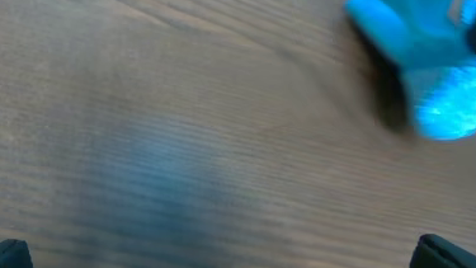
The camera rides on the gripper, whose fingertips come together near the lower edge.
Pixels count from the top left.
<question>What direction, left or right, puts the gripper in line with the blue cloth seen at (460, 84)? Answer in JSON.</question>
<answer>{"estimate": "right"}</answer>
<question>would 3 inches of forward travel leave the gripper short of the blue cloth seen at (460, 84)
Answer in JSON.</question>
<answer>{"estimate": true}</answer>
